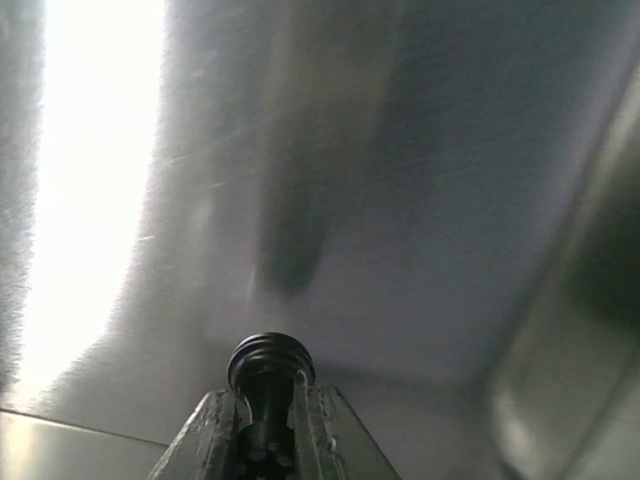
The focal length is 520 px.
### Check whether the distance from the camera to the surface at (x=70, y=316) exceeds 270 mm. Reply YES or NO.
NO

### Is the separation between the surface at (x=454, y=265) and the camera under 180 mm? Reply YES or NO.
YES

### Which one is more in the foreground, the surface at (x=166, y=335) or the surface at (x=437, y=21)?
the surface at (x=437, y=21)

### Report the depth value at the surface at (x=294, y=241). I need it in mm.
116 mm

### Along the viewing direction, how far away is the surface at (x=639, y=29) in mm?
102 mm

